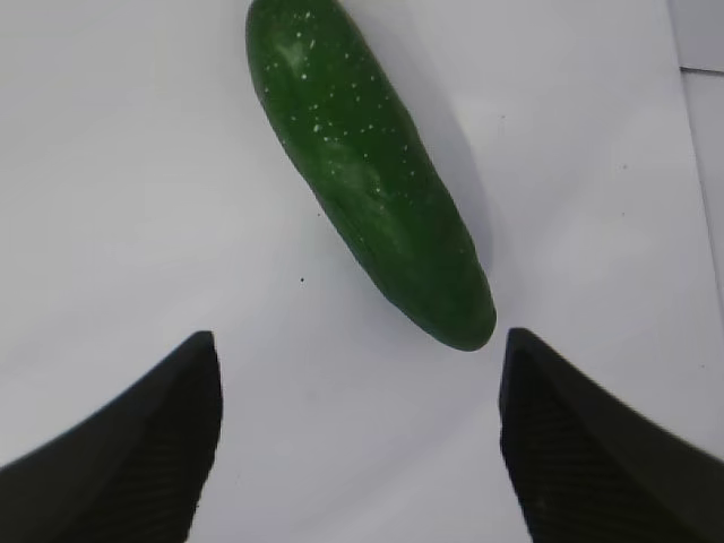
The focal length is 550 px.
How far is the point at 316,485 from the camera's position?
302 millimetres

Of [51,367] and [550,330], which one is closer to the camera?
[51,367]

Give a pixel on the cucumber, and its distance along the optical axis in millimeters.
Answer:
(368, 170), 212 millimeters

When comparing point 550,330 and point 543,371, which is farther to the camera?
point 550,330

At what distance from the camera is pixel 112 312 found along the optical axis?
0.252 meters

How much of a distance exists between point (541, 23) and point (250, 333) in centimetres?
22.3

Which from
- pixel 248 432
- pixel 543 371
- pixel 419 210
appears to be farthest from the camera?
pixel 248 432

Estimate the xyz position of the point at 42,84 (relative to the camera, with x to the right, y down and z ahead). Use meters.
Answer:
(-0.132, -0.068, 0.229)

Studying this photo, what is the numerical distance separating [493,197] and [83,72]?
20.7 cm

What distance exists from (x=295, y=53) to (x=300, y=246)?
10.4 cm

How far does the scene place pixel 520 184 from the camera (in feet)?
1.020

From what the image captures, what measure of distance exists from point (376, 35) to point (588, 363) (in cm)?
23.5

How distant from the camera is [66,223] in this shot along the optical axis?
0.240 meters

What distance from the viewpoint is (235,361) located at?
0.902 feet

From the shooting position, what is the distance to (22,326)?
0.241 meters

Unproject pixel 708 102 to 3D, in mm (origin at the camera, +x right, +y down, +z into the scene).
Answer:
(202, -87, 329)

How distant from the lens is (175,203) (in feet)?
0.830

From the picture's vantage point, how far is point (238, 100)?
0.836 ft
